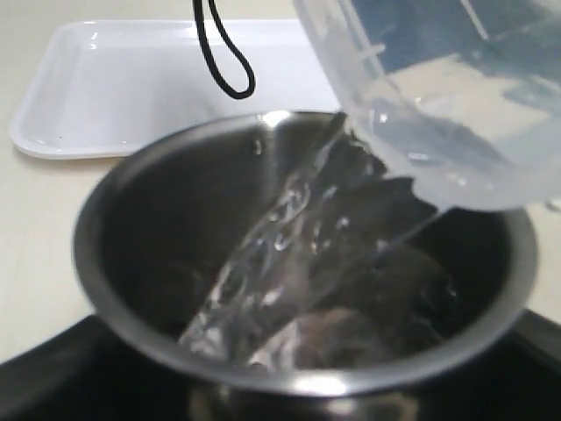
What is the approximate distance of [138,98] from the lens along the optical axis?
29.0 centimetres

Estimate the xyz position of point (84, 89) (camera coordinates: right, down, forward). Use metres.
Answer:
(-0.131, -0.070, 0.292)

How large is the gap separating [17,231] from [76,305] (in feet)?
0.17

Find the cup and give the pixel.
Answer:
(131,254)

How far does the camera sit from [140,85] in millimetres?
304

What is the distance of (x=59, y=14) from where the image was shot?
1.301 ft

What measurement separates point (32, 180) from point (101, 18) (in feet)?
0.80

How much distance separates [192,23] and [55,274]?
0.27 m

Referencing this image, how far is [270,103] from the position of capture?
0.30 meters

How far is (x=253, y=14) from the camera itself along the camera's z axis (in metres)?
0.45

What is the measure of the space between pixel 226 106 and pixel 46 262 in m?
0.15

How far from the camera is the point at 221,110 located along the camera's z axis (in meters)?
0.29

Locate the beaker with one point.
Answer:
(457, 132)

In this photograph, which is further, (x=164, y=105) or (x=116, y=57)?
(x=116, y=57)

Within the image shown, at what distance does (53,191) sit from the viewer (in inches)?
8.27

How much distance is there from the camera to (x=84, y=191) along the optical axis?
8.36 inches

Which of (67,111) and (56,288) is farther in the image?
(67,111)

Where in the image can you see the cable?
(241, 94)

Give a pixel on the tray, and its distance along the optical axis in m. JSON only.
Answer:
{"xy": [131, 80], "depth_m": 0.309}

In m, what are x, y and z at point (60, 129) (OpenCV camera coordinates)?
(-0.126, -0.037, 0.252)

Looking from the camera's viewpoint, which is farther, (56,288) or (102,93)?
(102,93)
